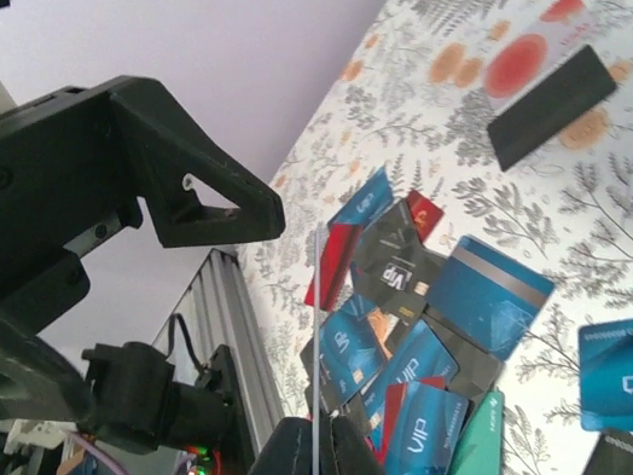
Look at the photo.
Input: Estimate the camera's range to point 605,155.
A: 93 cm
B: 30 cm
C: 17 cm
D: 53 cm
Output: B
Input: What's the depth of point 500,232 in this frame?
A: 34 cm
B: 62 cm
C: 205 cm
D: 113 cm
Output: A
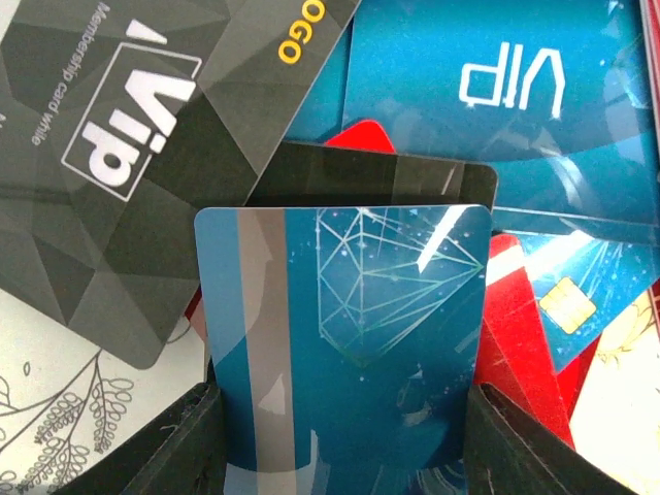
Input: Estimate the camera's range to point 442,74.
A: 8 cm
B: 5 cm
Output: A
Input: What's the depth of point 41,27 in this frame?
A: 4 cm
B: 2 cm
C: 8 cm
Output: C
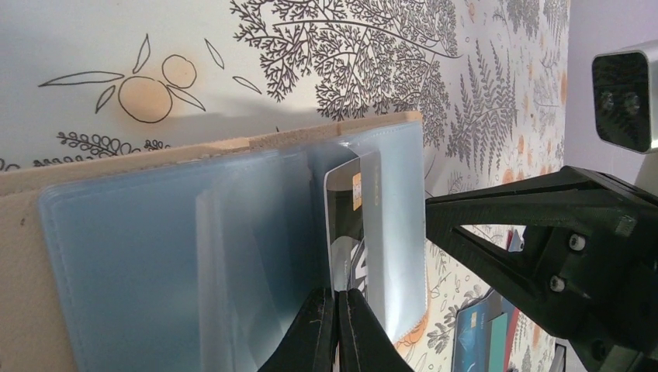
Input: Estimate the camera's range to point 493,300.
A: 9 cm
B: 47 cm
C: 16 cm
D: 27 cm
Output: D
Input: What's the depth of point 620,41 in this frame?
A: 15 cm
B: 94 cm
C: 51 cm
D: 27 cm
Output: C
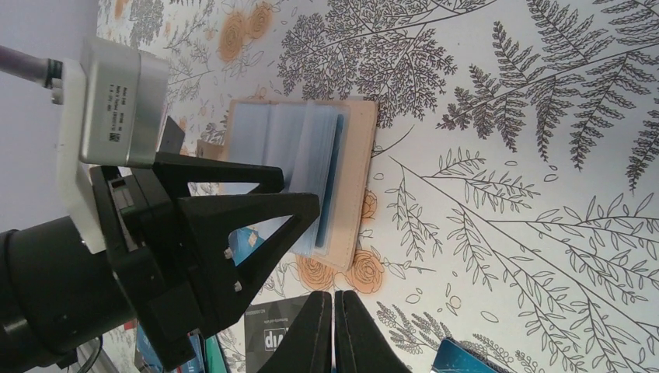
Input: Estimate the camera's range to point 493,57.
A: 16 cm
B: 28 cm
C: 9 cm
Output: A
Input: What's the depth of point 116,263 in this frame?
A: 7 cm
B: 3 cm
C: 4 cm
D: 12 cm
Output: D
